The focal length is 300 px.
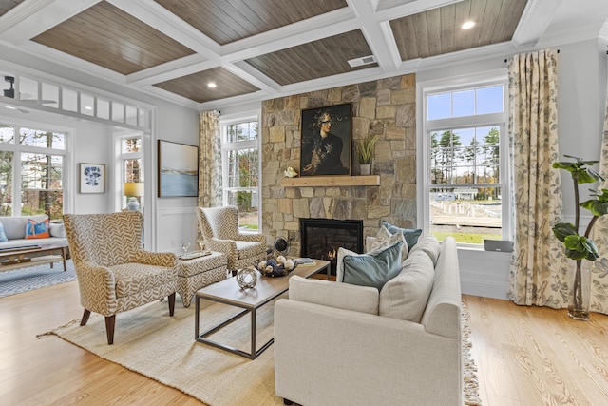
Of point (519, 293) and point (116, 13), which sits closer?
point (116, 13)

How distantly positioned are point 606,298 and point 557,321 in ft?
2.18

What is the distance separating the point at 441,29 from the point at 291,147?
2.42 meters

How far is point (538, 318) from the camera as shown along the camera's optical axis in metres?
2.80

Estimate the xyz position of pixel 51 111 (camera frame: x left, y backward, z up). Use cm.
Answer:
(284, -336, 103)

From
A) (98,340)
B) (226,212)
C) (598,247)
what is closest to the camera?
(98,340)

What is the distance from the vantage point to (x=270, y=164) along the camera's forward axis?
4762 mm

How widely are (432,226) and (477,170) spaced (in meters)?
0.85

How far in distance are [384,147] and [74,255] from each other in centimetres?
354

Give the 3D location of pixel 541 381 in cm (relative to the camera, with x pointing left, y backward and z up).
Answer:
(-148, -185, -111)

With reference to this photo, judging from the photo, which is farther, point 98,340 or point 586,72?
point 586,72

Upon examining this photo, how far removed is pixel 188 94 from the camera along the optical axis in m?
4.80

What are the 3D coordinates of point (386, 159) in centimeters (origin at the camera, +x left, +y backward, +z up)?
(-109, -395, 58)

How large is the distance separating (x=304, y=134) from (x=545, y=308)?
3509 mm

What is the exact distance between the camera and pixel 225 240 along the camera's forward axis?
4.07m

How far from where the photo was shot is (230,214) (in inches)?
177

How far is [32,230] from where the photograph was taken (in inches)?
192

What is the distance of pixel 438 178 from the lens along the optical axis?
3.80 metres

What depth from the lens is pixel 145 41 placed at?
314 cm

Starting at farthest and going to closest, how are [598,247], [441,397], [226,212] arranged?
[226,212]
[598,247]
[441,397]

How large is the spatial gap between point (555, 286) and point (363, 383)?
9.14 ft

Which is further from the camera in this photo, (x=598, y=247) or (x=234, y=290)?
(x=598, y=247)

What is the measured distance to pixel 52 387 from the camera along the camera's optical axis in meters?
1.79
